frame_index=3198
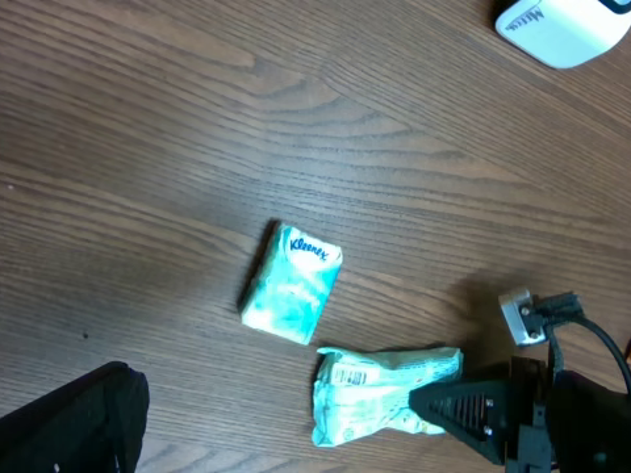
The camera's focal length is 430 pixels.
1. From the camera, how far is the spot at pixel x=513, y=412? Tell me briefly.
28.1 centimeters from the camera.
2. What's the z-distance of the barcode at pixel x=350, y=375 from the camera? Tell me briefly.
Its depth is about 32.4 centimeters.
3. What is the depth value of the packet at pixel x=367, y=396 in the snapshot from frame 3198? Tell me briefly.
Depth: 32.7 centimeters.
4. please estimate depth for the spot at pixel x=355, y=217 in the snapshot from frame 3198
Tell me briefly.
33.7 centimeters.
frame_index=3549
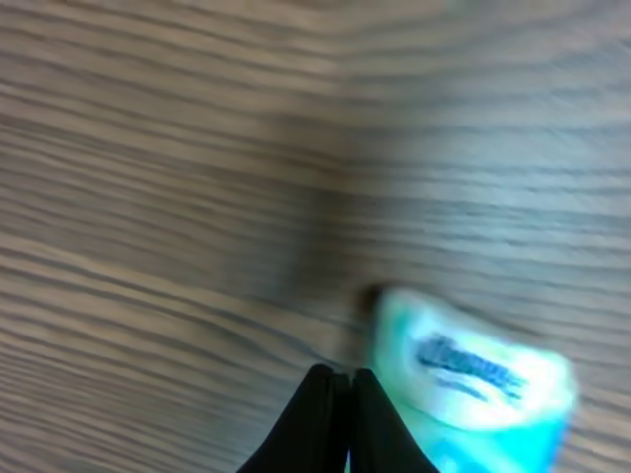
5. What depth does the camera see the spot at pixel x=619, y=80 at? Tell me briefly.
I'd say 12.1 centimeters.
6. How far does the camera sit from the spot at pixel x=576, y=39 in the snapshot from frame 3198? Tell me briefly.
It's about 32.3 centimeters away.
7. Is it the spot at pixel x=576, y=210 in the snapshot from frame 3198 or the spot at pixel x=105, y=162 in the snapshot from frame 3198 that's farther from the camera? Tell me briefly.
Probably the spot at pixel x=576, y=210 in the snapshot from frame 3198.
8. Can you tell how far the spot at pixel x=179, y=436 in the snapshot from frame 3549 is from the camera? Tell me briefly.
Around 15.0 centimeters.
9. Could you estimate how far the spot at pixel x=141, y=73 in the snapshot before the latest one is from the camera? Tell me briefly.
28.7 centimeters, roughly.
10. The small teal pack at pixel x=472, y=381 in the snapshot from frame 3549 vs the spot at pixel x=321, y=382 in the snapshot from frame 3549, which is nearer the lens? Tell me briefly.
The spot at pixel x=321, y=382 in the snapshot from frame 3549 is the nearer one.
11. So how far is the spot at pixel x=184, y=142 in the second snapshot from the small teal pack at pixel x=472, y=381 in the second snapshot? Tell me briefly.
Around 11.5 centimeters, point to point.
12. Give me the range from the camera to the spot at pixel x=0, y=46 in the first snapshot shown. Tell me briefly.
26.5 centimeters from the camera.
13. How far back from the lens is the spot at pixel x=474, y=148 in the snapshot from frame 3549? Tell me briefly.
I'd say 12.9 centimeters.
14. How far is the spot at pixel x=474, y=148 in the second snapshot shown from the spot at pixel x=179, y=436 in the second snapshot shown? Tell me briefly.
Best guess: 13.7 centimeters.
